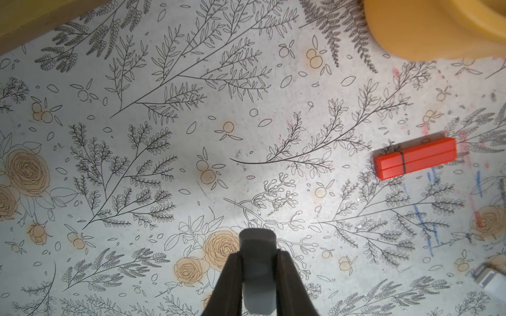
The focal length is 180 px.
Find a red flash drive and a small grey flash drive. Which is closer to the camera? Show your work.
Red flash drive: pixel (415, 158), depth ≈ 13.1 cm
Small grey flash drive: pixel (257, 240), depth ≈ 8.5 cm
Depths: 8.5 < 13.1
Closer: small grey flash drive
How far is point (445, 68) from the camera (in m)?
0.126
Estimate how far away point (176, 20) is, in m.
0.126
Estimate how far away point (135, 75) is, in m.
0.134
